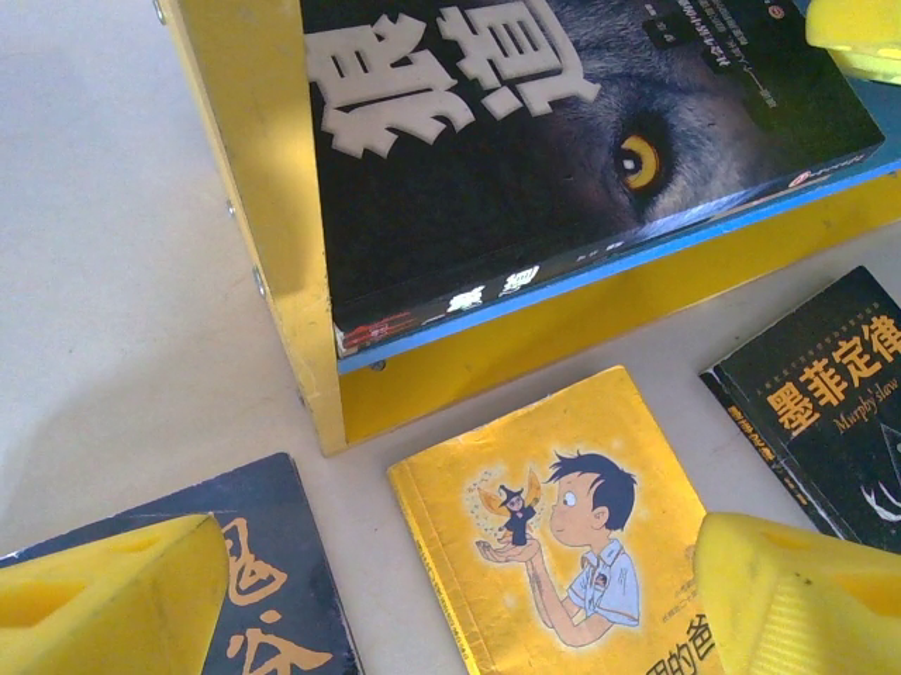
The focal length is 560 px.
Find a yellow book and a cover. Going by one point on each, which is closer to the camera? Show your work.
Yellow book: at (555, 516), depth ≈ 28.5 cm
Cover: at (279, 625), depth ≈ 24.8 cm
Comparison: 24.8 < 28.5
Closer: cover
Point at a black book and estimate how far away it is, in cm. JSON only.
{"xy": [808, 390], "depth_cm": 33.5}
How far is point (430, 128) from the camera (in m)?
0.17
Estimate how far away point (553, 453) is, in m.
0.30
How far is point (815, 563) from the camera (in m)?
0.07
